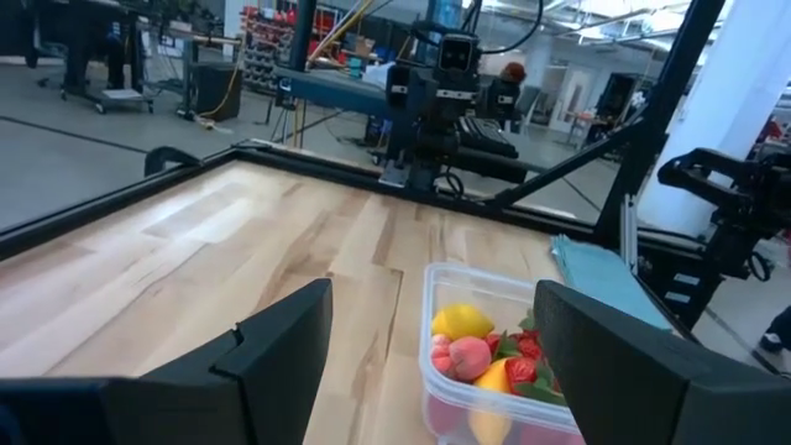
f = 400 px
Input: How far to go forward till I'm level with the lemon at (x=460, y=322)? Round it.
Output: 8 inches
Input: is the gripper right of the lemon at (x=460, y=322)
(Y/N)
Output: N
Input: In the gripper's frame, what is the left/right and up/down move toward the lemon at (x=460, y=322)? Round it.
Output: 2 inches right, then 5 inches down
